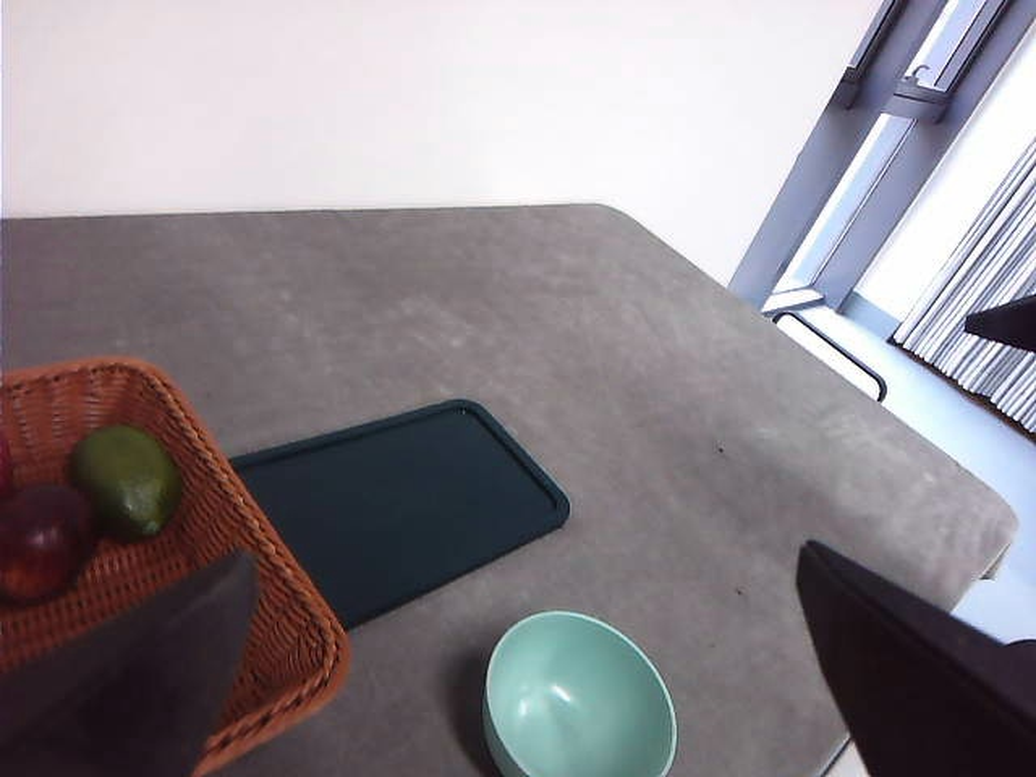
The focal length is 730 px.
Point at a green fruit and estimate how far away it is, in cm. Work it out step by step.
Location: (127, 476)
Endpoints: (95, 432), (161, 528)
Size in the image = sqrt((161 - 95)**2 + (528 - 432)**2) = 116 px
True size ~ 7.3 cm
Depth = focal length * true size / size in the image = 730 * 7.3 / 116 = 45.9 cm
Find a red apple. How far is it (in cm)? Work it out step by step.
Location: (49, 538)
Endpoints: (47, 486), (47, 598)
Size in the image = 598 - 486 = 112 px
True size ~ 6.1 cm
Depth = focal length * true size / size in the image = 730 * 6.1 / 112 = 39.8 cm
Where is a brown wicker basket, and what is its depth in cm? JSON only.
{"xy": [297, 651], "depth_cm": 40.9}
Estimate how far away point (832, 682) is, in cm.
11.1
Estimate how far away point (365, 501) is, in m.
0.569
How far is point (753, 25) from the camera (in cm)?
127.4
